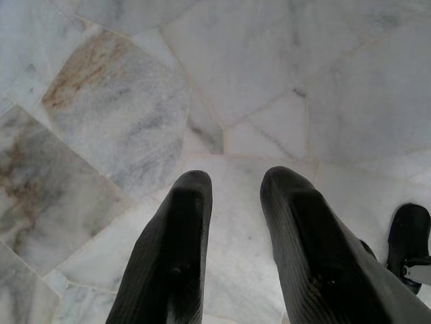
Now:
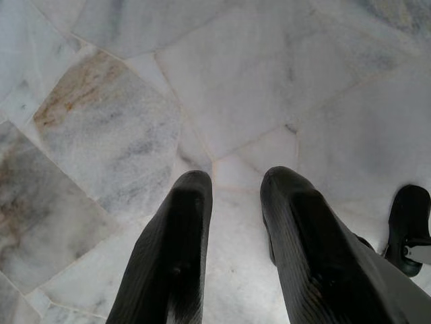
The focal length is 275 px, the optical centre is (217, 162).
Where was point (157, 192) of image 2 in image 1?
[169, 164]
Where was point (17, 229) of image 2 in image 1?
[32, 211]
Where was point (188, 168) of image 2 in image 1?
[199, 140]
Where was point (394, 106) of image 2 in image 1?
[402, 63]
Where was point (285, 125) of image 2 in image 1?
[294, 89]
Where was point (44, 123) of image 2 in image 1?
[53, 105]
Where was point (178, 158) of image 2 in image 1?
[189, 129]
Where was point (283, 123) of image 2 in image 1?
[291, 87]
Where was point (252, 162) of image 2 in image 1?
[263, 128]
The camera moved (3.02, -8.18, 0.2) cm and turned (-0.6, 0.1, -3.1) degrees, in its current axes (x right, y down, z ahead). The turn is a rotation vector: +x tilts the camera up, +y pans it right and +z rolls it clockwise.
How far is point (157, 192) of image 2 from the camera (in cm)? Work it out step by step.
Match in image 1: (169, 164)
Lens distortion: small
Corrected for the turn = (169, 164) rotated by (0.6, -0.1, 3.1) degrees = (169, 159)
Disparity in y = 159 - 192 = -33 px
Pixels from centre = 159 - 162 = -3 px
Depth = (focal length · move down - pixels from centre · move ahead) / disparity = (275 · (-8.18) - (-3) · 0.2) / (-33) = (-2249.5 - (-0.6)) / (-33) = -2248.9 / (-33) = 68.1 cm
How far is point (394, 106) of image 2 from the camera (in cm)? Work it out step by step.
Match in image 1: (402, 63)
Lens distortion: small
Corrected for the turn = (402, 63) rotated by (0.6, -0.1, 3.1) degrees = (407, 70)
Disparity in y = 70 - 106 = -36 px
Pixels from centre = 70 - 162 = -92 px
Depth = (focal length · move down - pixels from centre · move ahead) / disparity = (275 · (-8.18) - (-92) · 0.2) / (-36) = (-2249.5 - (-18.4)) / (-36) = -2231.1 / (-36) = 62.0 cm
